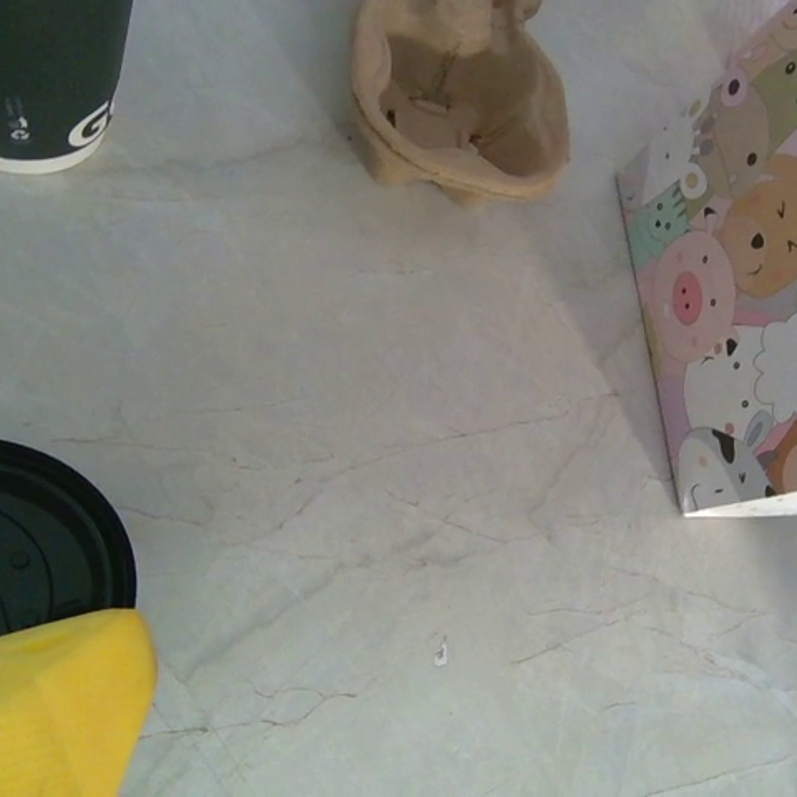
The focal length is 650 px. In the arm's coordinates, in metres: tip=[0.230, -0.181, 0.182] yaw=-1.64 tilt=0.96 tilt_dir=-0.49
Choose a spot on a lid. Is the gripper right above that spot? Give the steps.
Lid: pixel (44, 555)
Spot straight below the gripper: (243, 661)
Offset right in the image ≈ -0.064 m
Offset up in the image ≈ 0.030 m
Image right, in the arm's axes = (cos(yaw), sin(yaw)) = (cos(-1.64), sin(-1.64)) = (-0.069, -0.998)
Image up, in the arm's axes = (-sin(yaw), cos(yaw)) = (0.998, -0.069)
Move = offset right × image right + offset up × image up = -0.064 × (-0.069, -0.998) + 0.030 × (0.998, -0.069) = (0.034, 0.062) m
Goal = tip + move = (0.230, -0.181) + (0.034, 0.062) = (0.264, -0.119) m
Length of the move = √(0.034² + 0.062²) = 0.071 m
Lined up (within 0.02 m)? 0.071 ≥ 0.02, so no
